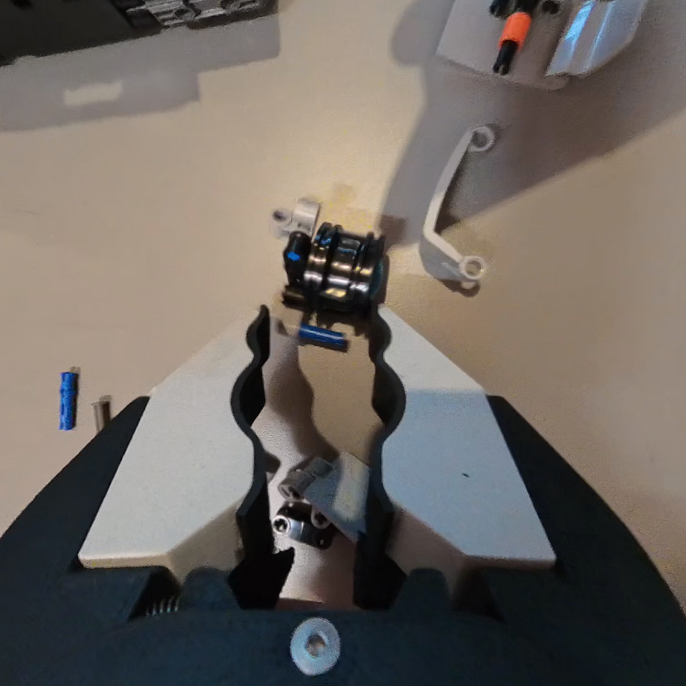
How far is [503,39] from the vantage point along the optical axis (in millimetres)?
140

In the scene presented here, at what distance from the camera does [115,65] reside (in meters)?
0.165

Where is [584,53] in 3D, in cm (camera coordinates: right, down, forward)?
(7.4, -8.9, 13.7)

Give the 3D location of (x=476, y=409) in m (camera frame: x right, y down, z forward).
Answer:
(0.028, 0.014, 0.091)

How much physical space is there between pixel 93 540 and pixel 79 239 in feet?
0.482

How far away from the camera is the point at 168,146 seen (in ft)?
0.537

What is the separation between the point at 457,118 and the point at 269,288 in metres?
0.090

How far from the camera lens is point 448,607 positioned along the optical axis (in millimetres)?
56

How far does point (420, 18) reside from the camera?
153 millimetres

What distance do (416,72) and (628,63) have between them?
0.068m

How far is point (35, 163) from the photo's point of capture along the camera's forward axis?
0.170 metres

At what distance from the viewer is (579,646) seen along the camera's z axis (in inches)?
2.10

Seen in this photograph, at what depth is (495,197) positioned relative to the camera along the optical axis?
5.94 inches

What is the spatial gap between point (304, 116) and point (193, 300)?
81 mm

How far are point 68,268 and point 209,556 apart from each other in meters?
0.154

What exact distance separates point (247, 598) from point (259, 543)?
4.15 inches

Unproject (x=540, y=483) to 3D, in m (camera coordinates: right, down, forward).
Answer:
(0.034, 0.025, 0.075)

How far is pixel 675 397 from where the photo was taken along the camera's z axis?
145mm
